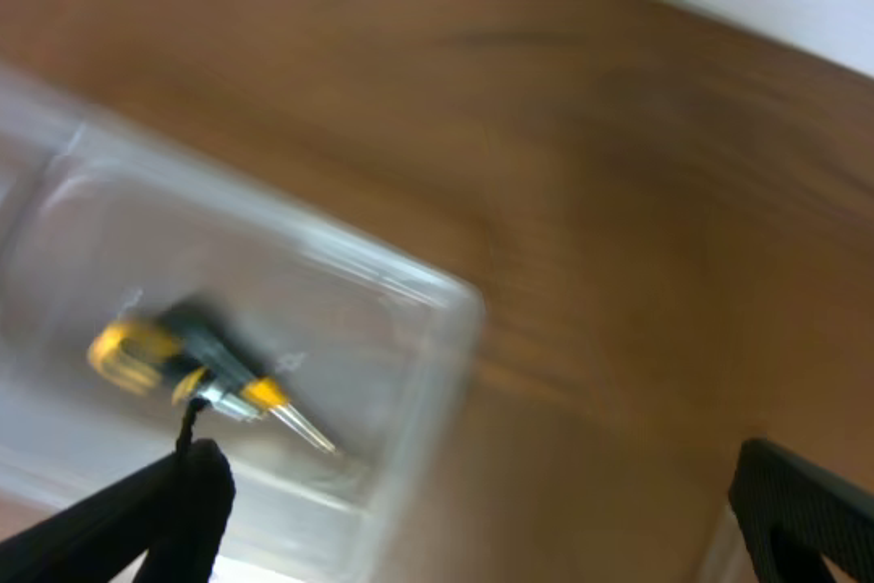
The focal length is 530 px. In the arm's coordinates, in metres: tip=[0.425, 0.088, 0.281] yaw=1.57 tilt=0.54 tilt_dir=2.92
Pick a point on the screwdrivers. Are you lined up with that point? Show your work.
Screwdrivers: at (193, 365)
Spot straight below the gripper: (427, 377)
Error right in the image: about -0.163 m
Error up in the image: about 0.009 m
Image right, in the arm's axes = (cos(yaw), sin(yaw)) = (cos(1.57), sin(1.57)) = (0.001, 1.000)
Image up, in the arm's axes = (-sin(yaw), cos(yaw)) = (-1.000, 0.001)
Move = error right * image right + error up * image up = -0.163 * (0.001, 1.000) + 0.009 * (-1.000, 0.001) = (-0.009, -0.163) m
Goal = tip + move = (0.425, 0.088) + (-0.009, -0.163) = (0.416, -0.075) m
Length of the move = sqrt((-0.009)^2 + (-0.163)^2) = 0.163 m
Lined up (within 0.02 m)? 0.163 >= 0.02, so no
